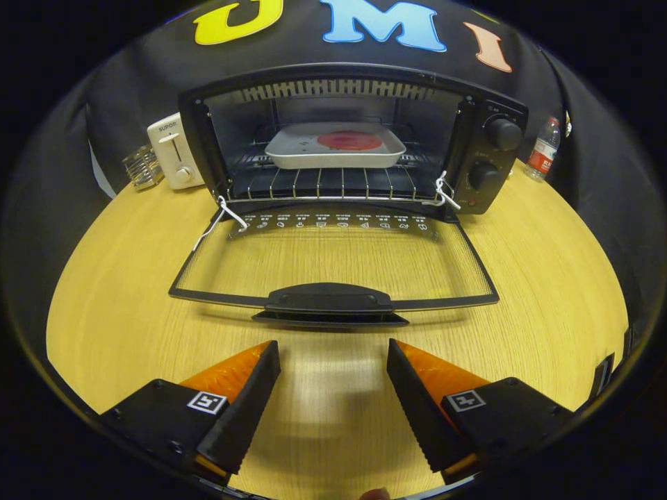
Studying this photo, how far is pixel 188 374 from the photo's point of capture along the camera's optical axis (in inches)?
5.51

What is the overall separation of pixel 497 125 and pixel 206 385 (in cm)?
29.8

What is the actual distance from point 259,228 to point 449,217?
0.642ft

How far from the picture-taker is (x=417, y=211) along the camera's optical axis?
0.219 m

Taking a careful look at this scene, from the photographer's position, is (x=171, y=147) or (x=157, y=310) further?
(x=171, y=147)

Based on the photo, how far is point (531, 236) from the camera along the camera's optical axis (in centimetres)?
23.4

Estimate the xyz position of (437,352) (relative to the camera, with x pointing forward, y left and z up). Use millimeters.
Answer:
(149, -82, -92)

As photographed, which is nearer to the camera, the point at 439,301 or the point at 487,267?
the point at 439,301

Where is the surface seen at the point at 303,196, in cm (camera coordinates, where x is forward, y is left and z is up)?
(22.9, 3.1, 6.4)

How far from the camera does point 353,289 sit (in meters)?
0.142

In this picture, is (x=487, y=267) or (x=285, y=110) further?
(x=285, y=110)

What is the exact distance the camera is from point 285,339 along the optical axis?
0.163 metres

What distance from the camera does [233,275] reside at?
203 millimetres

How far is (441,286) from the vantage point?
0.188 meters

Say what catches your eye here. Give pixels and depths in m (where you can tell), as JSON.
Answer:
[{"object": "wire rack", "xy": [331, 182]}, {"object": "white pop-up toaster", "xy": [174, 151], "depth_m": 0.251}, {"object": "red label", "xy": [542, 149]}, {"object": "black toaster oven", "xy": [350, 139]}, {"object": "shallow pale square tray", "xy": [303, 153]}, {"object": "small clear glass holder", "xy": [142, 168]}]

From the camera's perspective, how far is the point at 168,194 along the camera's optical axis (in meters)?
0.319

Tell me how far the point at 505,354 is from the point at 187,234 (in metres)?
0.377

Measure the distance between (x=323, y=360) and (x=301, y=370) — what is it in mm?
19
